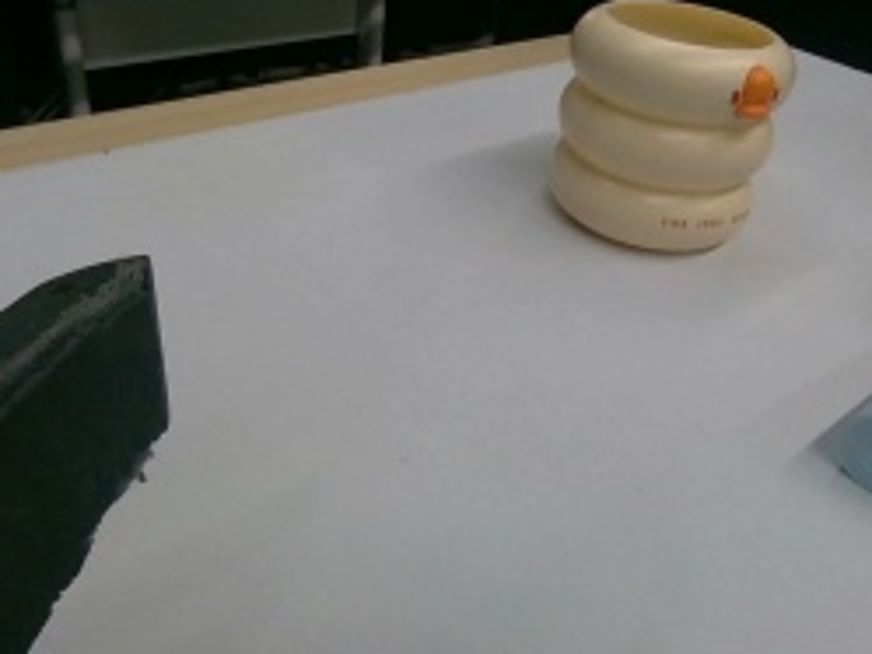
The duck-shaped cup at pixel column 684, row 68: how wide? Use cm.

9.2 cm

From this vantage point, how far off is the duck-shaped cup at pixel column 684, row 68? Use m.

0.313 m

